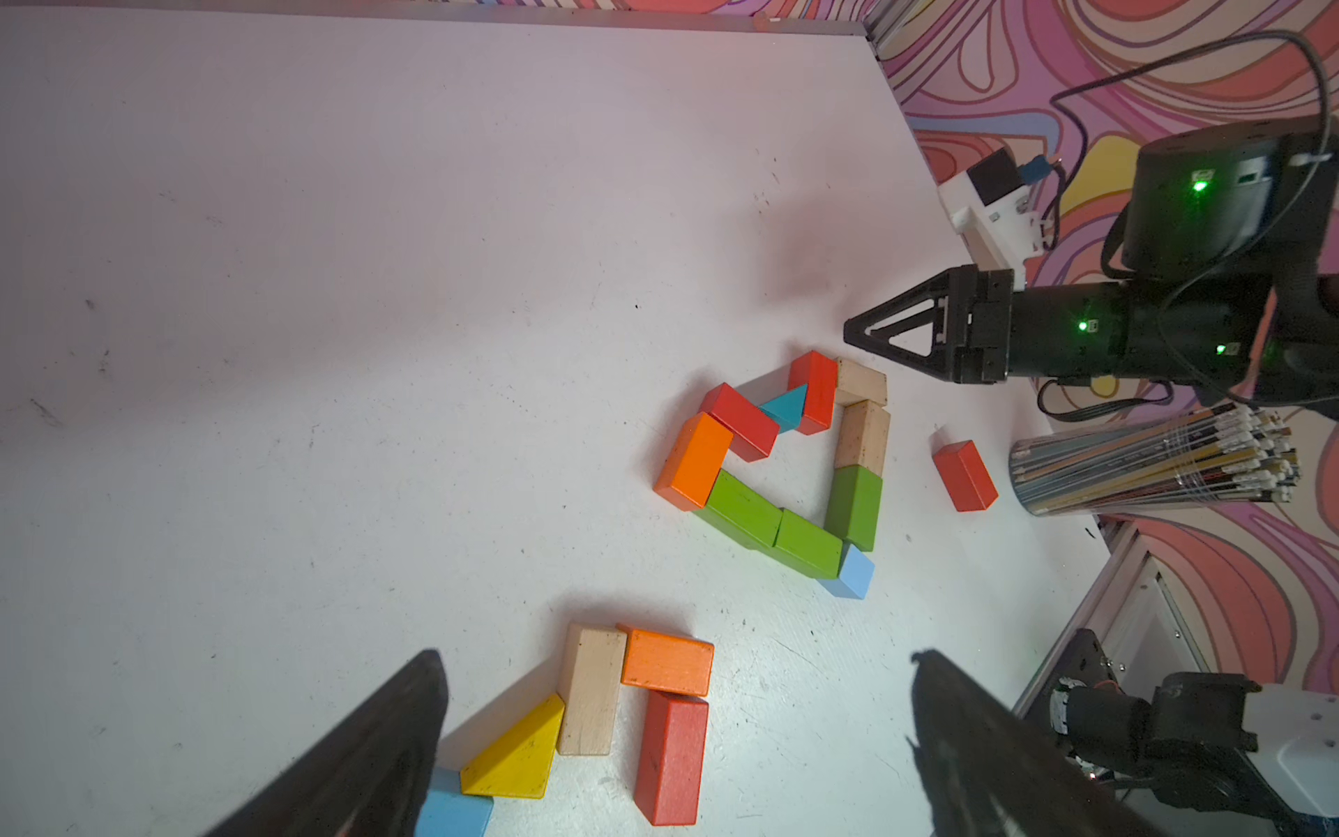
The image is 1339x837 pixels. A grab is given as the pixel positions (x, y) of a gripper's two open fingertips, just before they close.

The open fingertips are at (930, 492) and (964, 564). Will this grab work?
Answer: No

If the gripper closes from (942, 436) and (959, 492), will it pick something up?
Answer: No

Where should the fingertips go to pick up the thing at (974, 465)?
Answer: [[934, 448], [967, 518]]

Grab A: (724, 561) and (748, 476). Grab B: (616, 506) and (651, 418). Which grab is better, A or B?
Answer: A

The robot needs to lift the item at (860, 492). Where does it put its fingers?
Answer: [[771, 385], [790, 445]]

